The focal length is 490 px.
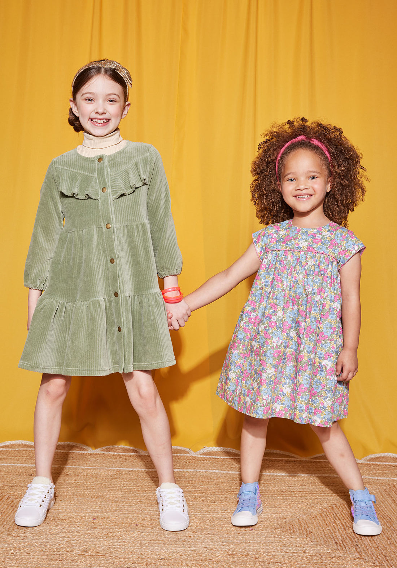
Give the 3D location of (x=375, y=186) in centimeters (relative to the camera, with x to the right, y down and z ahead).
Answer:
(78, -43, 217)

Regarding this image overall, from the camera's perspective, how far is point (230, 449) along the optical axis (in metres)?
2.13

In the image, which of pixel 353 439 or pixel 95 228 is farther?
pixel 353 439

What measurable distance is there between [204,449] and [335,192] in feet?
3.93

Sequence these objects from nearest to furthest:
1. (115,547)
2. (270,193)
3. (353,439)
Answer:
(115,547), (270,193), (353,439)

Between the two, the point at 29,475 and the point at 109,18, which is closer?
the point at 29,475

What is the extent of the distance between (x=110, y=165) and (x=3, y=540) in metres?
1.12

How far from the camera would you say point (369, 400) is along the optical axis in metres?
2.17

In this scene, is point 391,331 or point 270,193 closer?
point 270,193

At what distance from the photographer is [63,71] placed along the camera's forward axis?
7.24ft

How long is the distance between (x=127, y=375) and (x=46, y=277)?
0.41 m

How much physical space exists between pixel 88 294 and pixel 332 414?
0.82 m

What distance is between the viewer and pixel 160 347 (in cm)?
149

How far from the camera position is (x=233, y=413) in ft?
7.07

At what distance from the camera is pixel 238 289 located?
220 centimetres

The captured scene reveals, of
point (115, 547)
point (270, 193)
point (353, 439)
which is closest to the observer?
point (115, 547)

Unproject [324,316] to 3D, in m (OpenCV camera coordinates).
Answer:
(0.39, 0.10, 1.53)

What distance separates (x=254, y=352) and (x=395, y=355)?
91 cm

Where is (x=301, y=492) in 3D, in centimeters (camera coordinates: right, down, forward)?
(36, 73, 173)

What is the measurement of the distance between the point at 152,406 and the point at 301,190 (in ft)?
2.74

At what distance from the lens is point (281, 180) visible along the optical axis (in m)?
1.68

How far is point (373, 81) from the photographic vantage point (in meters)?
2.16

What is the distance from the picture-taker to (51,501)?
61.0 inches
